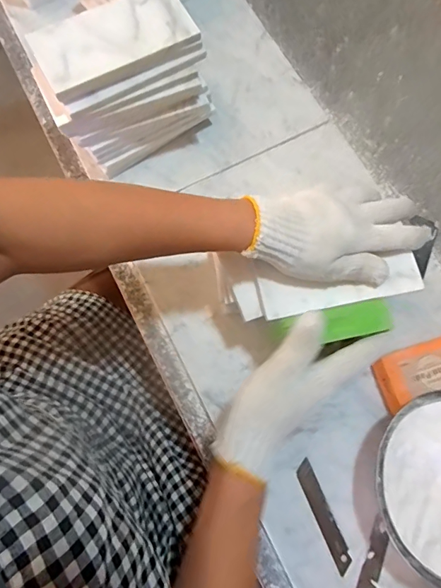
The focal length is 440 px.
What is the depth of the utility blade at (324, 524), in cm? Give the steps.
Endpoints: (300, 464), (347, 570)
Actual span ≈ 11.2 cm
Span in pixels = √((347 − 300)² + (570 − 464)²) = 116 px
Depth = focal length × actual span ÷ span in pixels = 440 × 11.2 ÷ 116 = 42.5 cm
